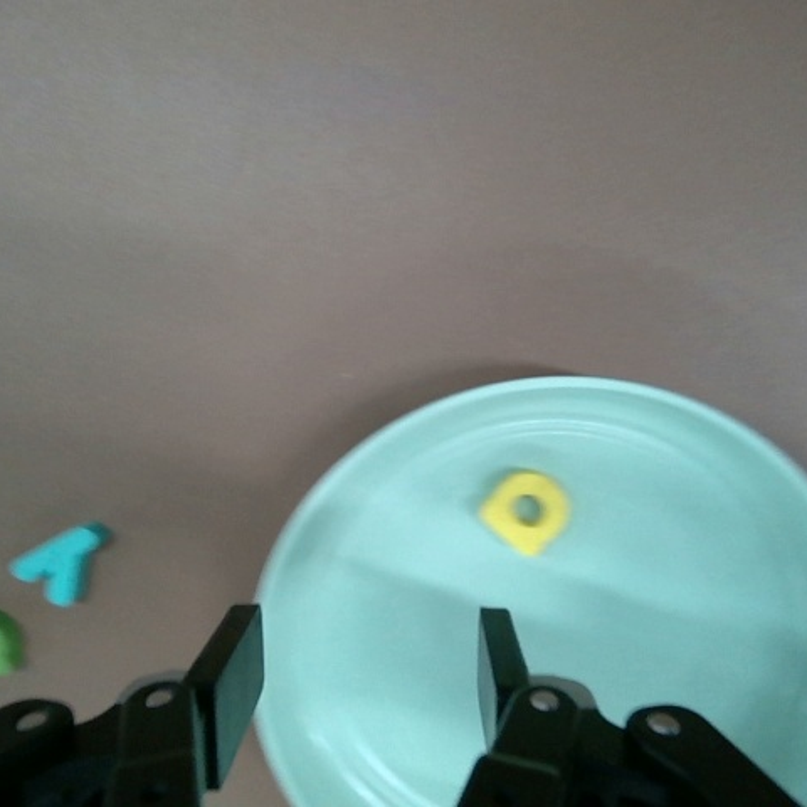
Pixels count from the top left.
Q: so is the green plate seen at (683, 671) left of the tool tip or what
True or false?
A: False
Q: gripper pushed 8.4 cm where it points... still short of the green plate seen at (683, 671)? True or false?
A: False
